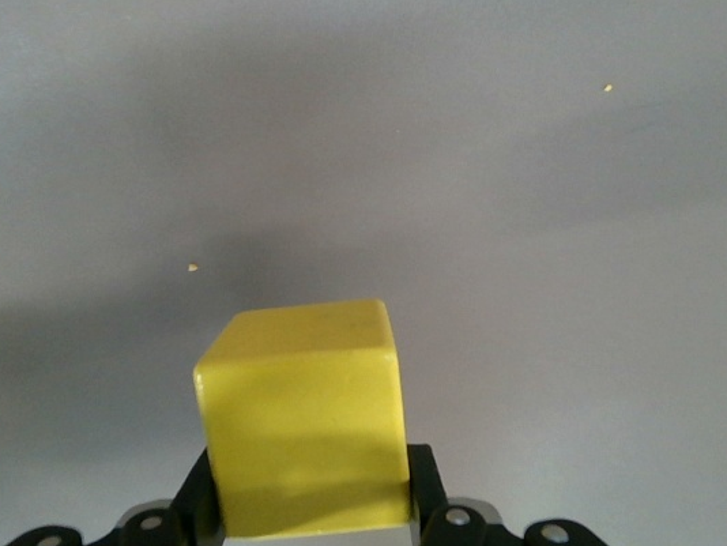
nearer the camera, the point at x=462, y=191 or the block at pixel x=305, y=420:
block at pixel x=305, y=420
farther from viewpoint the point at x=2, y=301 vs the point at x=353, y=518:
point at x=2, y=301
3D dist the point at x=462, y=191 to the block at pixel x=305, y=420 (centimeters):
20.5
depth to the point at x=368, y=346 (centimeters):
12.0
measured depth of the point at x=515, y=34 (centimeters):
25.7
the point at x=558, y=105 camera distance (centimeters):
27.4
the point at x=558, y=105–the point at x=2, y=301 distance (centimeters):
35.1
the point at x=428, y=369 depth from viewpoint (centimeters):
35.8
